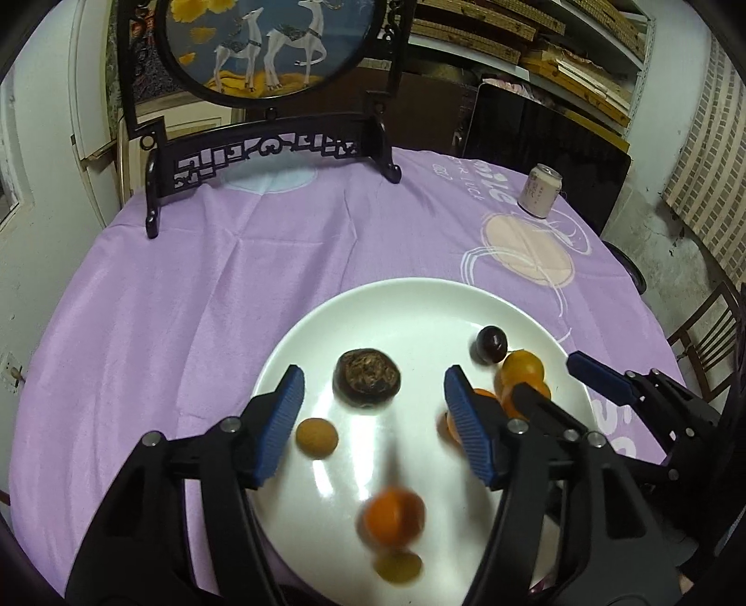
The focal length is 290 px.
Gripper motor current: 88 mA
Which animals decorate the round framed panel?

two white deer

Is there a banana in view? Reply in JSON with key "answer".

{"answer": "no"}

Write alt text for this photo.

A black gripper with blue finger pads reaches over a white plate of small round items on a purple cloth.

What's the depth to the blurred orange fruit @ (x=394, y=515)?

11.4 centimetres

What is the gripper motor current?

88 mA

